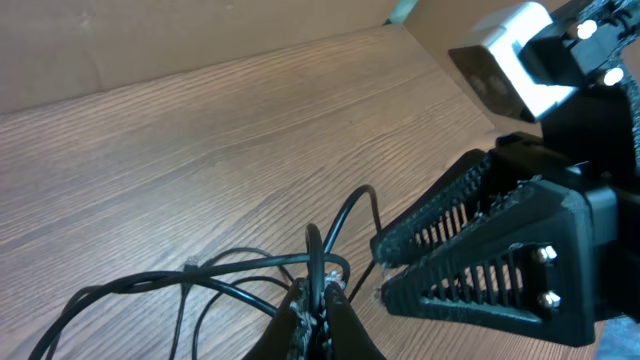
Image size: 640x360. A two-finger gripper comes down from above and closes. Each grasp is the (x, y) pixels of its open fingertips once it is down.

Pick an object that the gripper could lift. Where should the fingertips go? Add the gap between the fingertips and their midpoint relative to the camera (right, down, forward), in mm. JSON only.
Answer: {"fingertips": [[335, 203], [351, 219]], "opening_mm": 33, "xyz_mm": [34, 45, 483]}

